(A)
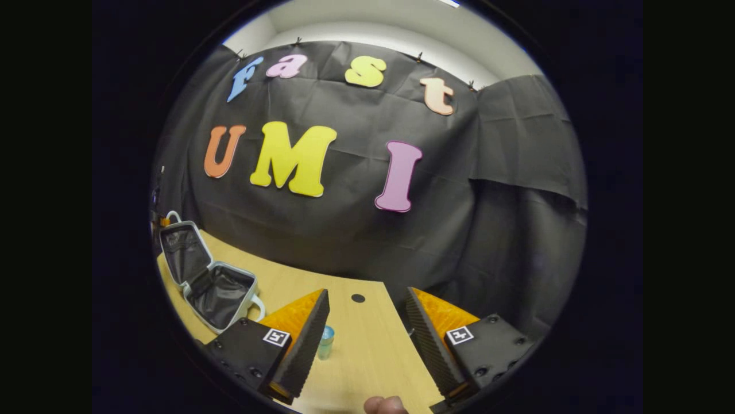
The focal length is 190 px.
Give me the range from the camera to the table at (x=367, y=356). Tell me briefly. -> 387 millimeters, roughly.
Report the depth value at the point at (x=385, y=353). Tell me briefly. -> I'd say 410 millimeters.
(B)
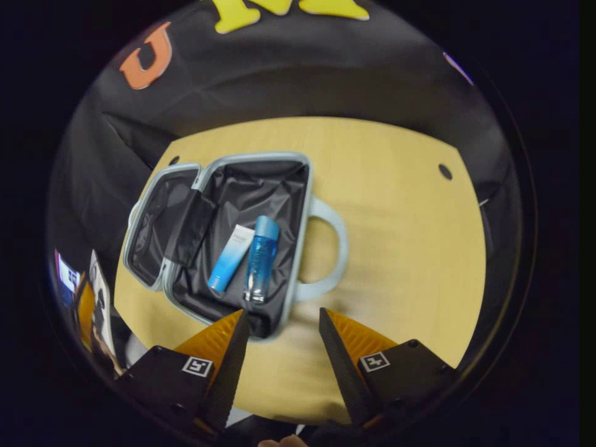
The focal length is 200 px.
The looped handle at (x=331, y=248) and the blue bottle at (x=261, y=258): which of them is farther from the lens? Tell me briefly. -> The farther one is the looped handle.
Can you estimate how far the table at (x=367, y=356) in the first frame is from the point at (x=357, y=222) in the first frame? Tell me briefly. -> About 568 millimeters apart.
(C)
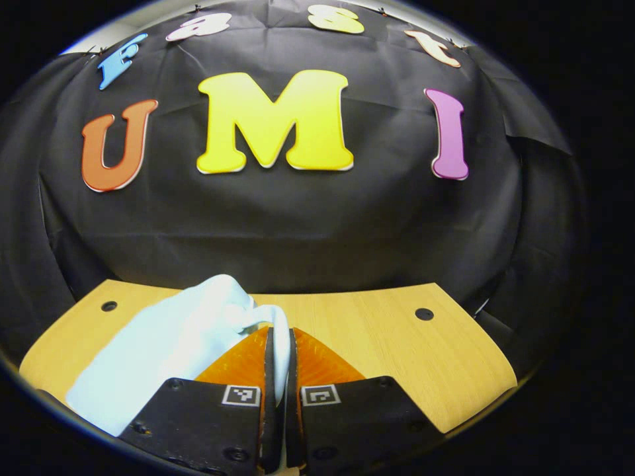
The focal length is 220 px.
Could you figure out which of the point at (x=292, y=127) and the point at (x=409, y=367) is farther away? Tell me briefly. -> The point at (x=292, y=127) is the more distant one.
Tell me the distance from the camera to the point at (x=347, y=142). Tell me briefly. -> Roughly 406 millimeters from the viewpoint.
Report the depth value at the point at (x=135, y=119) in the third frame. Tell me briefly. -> Approximately 291 millimeters.
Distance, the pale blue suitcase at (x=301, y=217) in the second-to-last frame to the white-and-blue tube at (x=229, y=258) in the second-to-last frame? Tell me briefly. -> Straight line: 138 millimeters.
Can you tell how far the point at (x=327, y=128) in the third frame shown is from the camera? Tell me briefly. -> 389 millimeters.
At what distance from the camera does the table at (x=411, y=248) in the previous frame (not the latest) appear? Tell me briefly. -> Looks like 318 millimeters.
